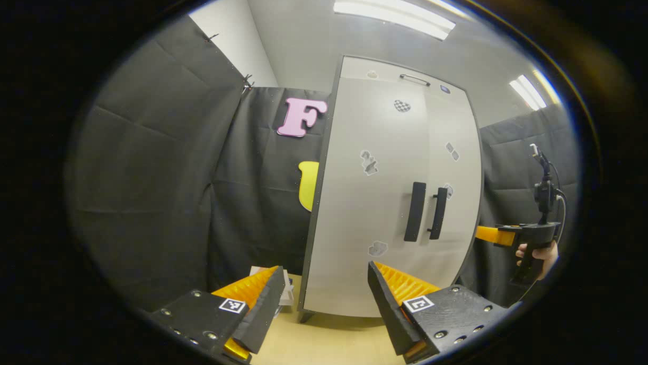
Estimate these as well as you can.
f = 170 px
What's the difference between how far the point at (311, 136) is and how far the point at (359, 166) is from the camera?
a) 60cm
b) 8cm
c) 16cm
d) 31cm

a

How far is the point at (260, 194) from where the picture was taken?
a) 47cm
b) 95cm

b

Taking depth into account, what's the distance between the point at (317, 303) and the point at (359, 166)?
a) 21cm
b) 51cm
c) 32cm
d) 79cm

b

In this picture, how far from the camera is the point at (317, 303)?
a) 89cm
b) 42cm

b

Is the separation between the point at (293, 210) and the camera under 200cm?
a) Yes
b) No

a

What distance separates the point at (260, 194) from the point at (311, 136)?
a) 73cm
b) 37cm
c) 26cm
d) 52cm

d

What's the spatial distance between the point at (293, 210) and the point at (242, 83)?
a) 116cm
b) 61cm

a

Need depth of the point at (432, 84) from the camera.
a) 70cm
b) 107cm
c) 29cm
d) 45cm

d

